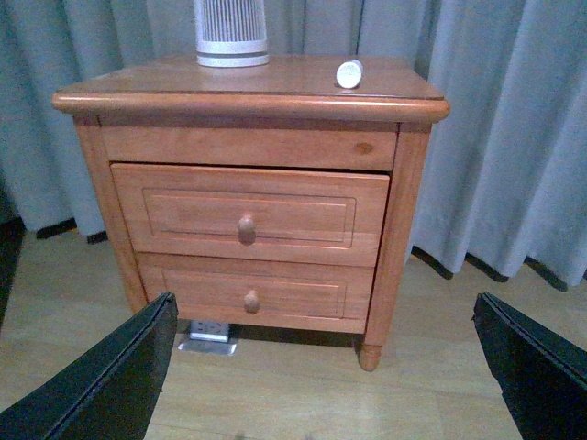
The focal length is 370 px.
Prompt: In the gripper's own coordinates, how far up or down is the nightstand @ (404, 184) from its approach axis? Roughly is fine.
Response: You'd move 12cm down.

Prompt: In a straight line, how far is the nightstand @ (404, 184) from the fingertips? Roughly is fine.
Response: The nightstand @ (404, 184) is 40cm away.

